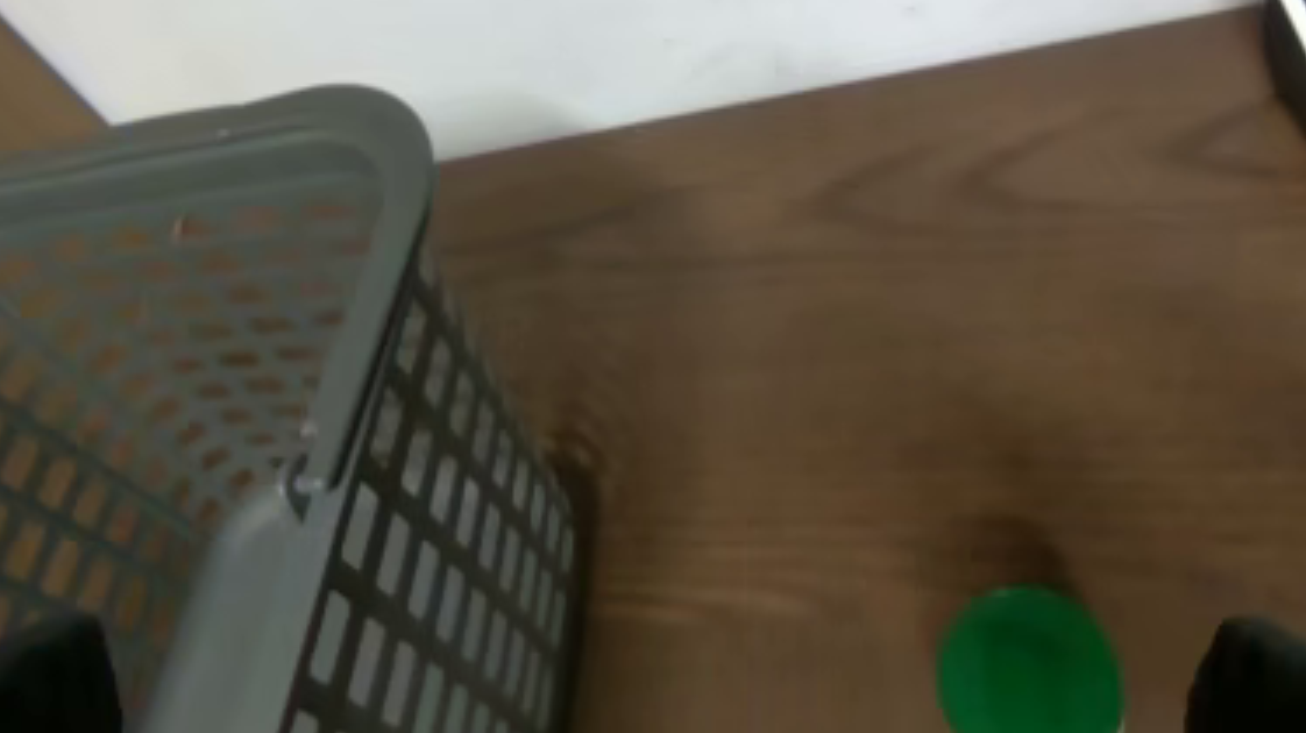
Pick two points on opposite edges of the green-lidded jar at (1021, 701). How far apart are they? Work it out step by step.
Real size ≈ 6.4 cm
Edges: (941, 701), (1122, 701)
Size in pixels = 1122 − 941 = 181 px
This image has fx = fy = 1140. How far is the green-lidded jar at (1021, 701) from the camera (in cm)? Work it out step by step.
Depth = focal length × real size ÷ size in pixels = 1140 × 6.4 ÷ 181 = 40.3 cm
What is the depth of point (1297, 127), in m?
0.600
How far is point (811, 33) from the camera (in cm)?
70.5
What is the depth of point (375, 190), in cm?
43.3
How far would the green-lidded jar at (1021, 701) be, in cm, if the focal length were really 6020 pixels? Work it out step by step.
Depth = focal length × real size ÷ size in pixels = 6020 × 6.4 ÷ 181 = 212.9 cm
